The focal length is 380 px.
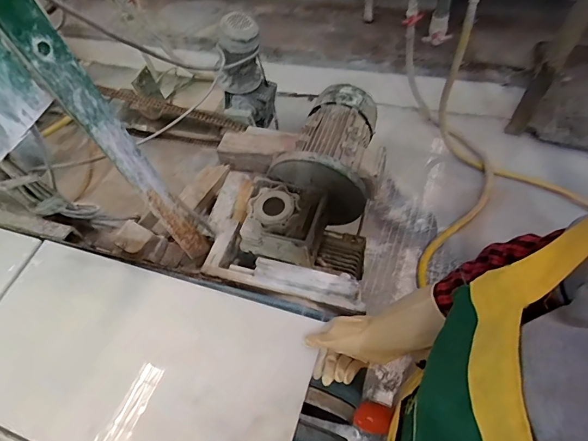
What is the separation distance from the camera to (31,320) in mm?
639

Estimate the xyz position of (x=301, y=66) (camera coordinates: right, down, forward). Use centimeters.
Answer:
(4.7, -98.2, 238.8)

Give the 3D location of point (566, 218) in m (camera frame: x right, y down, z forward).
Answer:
(1.089, -0.008, 1.501)

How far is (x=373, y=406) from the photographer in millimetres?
1199

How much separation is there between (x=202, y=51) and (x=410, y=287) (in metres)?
1.83

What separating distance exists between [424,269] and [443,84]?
1089mm

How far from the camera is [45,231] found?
2.626 ft

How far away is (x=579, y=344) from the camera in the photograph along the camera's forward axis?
0.22 meters

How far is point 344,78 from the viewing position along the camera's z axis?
2326 mm

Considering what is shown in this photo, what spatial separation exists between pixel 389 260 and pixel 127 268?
1064 mm

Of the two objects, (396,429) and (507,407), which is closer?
(507,407)

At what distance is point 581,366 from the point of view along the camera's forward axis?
21.8 cm

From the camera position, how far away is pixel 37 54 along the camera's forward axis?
0.39m

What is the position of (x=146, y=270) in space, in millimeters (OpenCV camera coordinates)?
(-276, 94, 703)

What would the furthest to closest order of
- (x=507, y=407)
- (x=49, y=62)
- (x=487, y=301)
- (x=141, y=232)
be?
1. (x=141, y=232)
2. (x=49, y=62)
3. (x=487, y=301)
4. (x=507, y=407)

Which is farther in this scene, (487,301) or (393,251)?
(393,251)

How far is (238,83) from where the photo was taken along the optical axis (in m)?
1.51

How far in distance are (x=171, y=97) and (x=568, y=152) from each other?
2.04m

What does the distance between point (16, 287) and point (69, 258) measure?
102 mm

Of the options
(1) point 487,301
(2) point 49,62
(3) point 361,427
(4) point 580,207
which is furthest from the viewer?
(4) point 580,207

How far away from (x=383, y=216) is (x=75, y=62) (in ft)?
4.41

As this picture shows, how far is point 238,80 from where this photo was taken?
1506 mm

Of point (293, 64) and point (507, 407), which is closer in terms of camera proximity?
point (507, 407)
